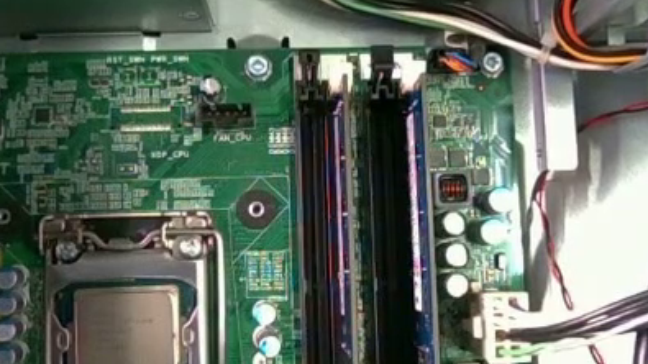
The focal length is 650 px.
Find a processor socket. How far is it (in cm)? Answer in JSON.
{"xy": [127, 335], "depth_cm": 18.6}
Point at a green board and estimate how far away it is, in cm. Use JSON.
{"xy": [104, 138], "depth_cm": 19.6}
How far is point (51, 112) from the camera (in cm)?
19.6
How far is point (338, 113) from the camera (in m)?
0.189
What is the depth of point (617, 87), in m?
0.220
